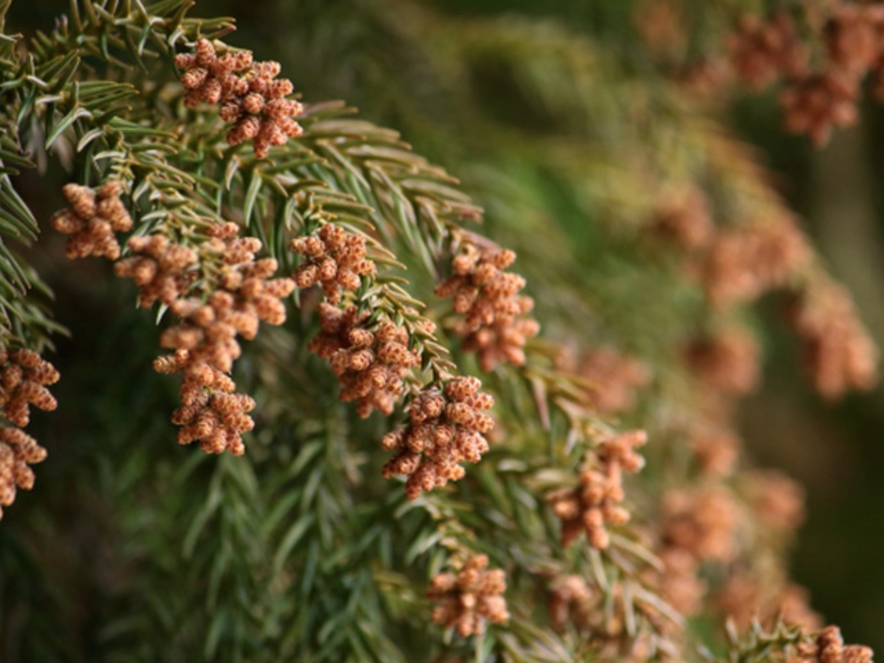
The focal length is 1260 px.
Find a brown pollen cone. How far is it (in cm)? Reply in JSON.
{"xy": [242, 95], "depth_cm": 21.9}
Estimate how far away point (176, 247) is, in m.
0.202
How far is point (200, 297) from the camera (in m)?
0.205
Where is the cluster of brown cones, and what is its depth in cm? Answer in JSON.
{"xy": [196, 300], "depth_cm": 20.2}
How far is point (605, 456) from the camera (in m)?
0.263
